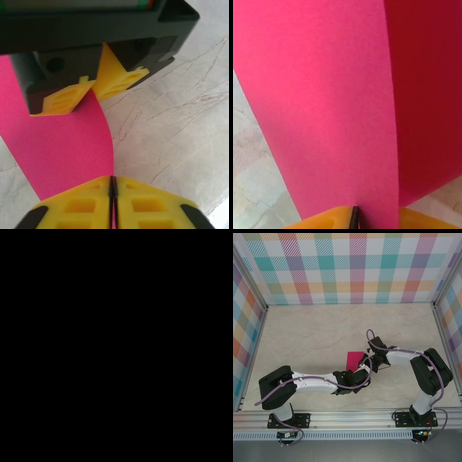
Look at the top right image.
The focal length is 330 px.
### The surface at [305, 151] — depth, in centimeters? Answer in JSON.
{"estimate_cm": 11.8}

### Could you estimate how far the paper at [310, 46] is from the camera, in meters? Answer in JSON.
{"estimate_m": 0.083}

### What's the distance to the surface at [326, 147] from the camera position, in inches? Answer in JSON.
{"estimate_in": 4.0}

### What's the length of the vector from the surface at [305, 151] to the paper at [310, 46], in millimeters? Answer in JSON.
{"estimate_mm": 47}

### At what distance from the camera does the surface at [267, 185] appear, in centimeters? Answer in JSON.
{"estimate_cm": 19.2}

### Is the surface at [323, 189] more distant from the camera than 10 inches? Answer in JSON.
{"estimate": false}

